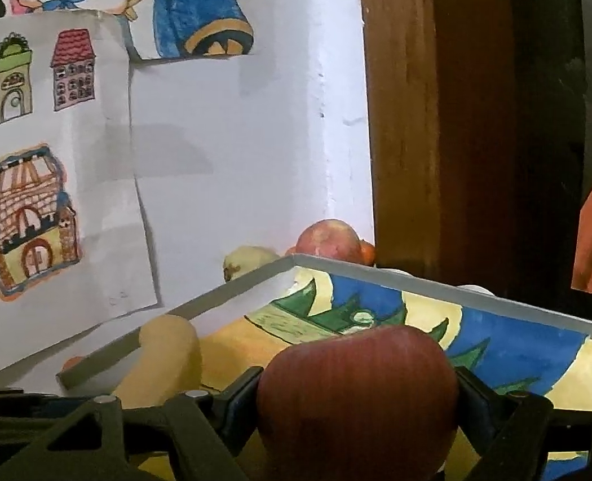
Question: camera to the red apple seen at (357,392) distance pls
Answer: 9.9 cm

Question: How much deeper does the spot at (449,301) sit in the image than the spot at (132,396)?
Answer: 14.3 cm

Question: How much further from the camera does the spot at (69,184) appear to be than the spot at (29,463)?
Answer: 24.2 cm

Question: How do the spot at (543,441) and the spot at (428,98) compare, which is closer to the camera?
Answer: the spot at (543,441)

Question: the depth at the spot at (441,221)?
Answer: 40.0 cm

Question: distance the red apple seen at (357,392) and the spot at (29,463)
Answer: 7.7 cm

